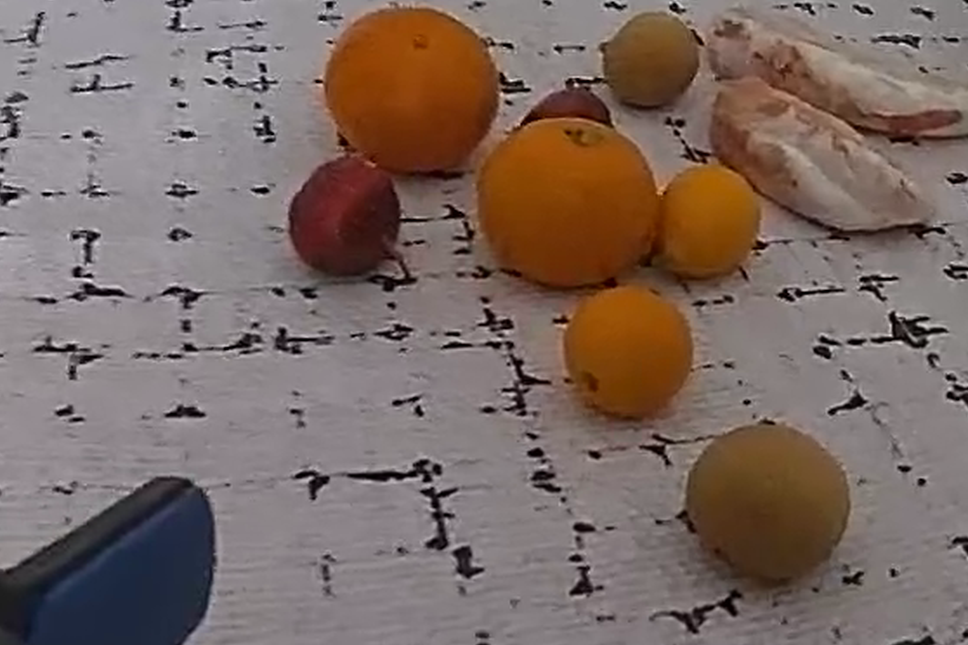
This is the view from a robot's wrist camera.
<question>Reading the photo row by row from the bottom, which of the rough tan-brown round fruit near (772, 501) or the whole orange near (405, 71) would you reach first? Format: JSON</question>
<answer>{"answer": "the rough tan-brown round fruit"}</answer>
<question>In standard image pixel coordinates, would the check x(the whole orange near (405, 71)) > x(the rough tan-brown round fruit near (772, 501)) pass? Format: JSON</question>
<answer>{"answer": "no"}</answer>
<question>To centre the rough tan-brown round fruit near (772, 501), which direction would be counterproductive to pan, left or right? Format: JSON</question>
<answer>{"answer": "left"}</answer>
